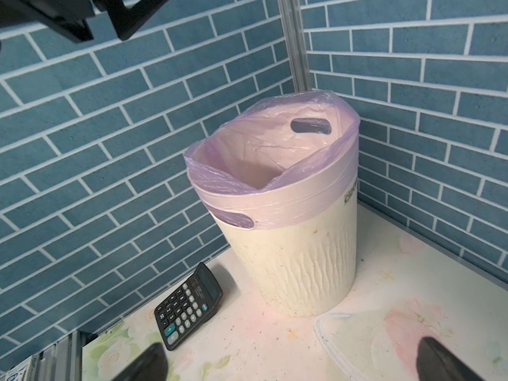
The lateral offset of the bin at (x=293, y=252) from the gripper fingertips is 1 cm right.
Along the tool axis, the bin at (x=293, y=252) sits beyond the tool tip by 23 cm.
